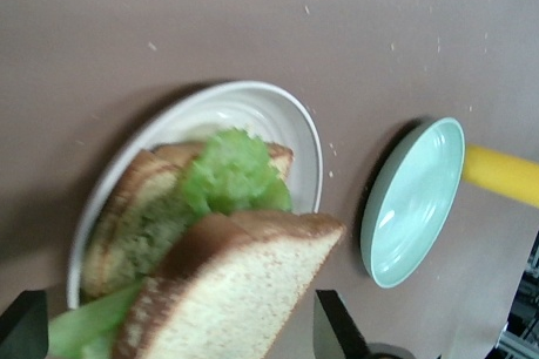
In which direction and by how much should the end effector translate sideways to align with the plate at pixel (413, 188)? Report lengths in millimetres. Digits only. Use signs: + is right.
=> 245
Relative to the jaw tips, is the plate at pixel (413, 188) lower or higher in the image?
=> higher
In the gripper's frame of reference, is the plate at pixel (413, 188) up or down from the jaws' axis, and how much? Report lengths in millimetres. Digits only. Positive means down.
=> 39
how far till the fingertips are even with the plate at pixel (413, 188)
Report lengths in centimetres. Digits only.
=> 35.9
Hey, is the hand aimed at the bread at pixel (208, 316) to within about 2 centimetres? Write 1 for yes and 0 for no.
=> 0
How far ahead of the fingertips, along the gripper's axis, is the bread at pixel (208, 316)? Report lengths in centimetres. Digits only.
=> 5.6
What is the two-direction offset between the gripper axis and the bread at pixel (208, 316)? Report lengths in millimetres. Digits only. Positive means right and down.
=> 9, 35
